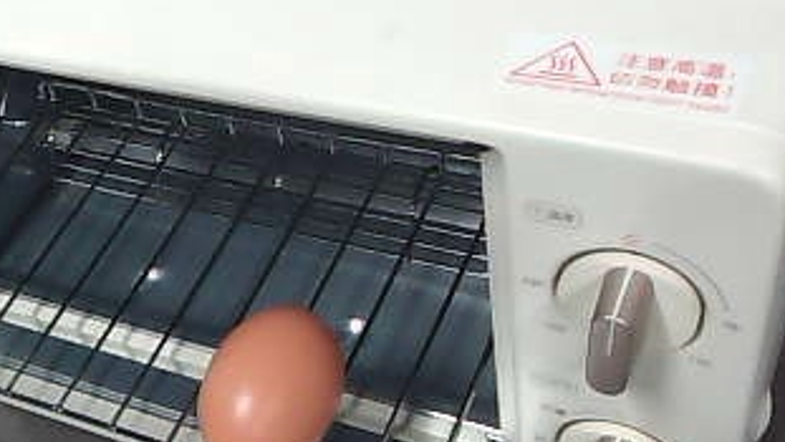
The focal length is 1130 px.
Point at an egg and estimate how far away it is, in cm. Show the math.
Location: (276, 377)
Edge pixels: (211, 361), (332, 422)
Span in the image = √((332 − 211)² + (422 − 361)²) = 136 px
Physical span ≈ 4.5 cm
Distance from the camera = focal length × physical span / span in the image = 1130 × 4.5 / 136 = 37.4 cm
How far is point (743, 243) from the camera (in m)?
0.258
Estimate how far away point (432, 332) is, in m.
0.458
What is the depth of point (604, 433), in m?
0.333
